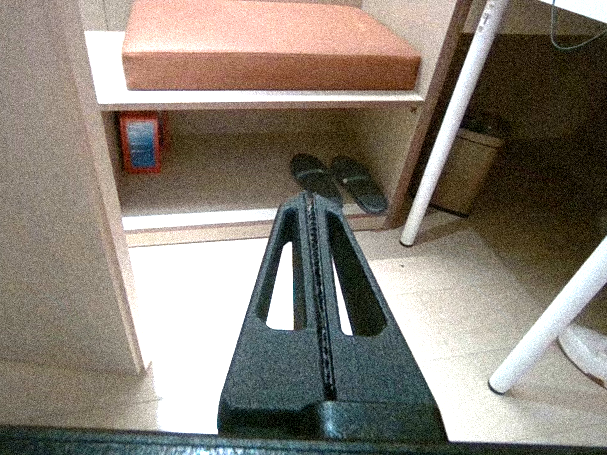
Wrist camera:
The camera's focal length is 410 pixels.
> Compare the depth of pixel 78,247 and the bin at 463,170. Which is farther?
My answer is the bin at 463,170.
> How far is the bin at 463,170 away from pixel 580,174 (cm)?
It's about 68.2 centimetres.
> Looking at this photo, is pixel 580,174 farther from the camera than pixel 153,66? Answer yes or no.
yes
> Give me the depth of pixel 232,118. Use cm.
Pixel 232,118 sits about 145.1 centimetres away.
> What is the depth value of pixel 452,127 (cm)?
Close to 101.6 centimetres.
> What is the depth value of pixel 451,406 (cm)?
Estimated at 88.5 centimetres.
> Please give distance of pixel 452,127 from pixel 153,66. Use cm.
I get 70.7 centimetres.
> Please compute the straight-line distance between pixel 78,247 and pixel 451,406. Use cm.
Best guess: 79.7 centimetres.
